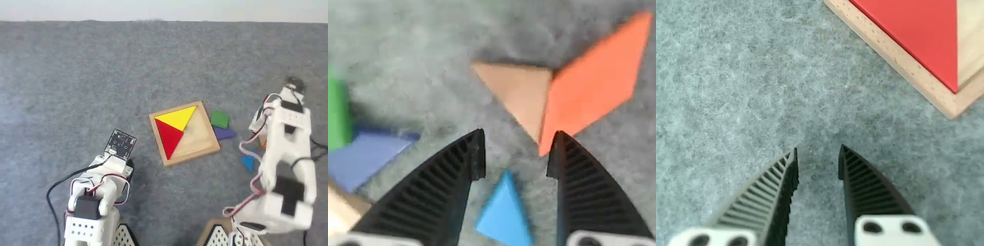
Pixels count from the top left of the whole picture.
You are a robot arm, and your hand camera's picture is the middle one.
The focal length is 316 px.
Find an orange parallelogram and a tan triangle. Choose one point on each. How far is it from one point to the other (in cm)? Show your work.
Orange parallelogram: pixel (597, 80), depth ≈ 13.6 cm
Tan triangle: pixel (517, 91), depth ≈ 14.3 cm
Offset across the image ≈ 3.4 cm
Depth offset = 14.3 − 13.6 = 0.7 cm
Distance = √(offset across the image² + depth offset²) = √(3.4² + 0.7²) = 3.5 cm
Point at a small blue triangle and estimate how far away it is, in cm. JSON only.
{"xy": [505, 212], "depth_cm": 15.6}
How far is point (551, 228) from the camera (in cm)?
16.3
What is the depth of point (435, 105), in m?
0.151
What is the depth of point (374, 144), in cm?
15.3
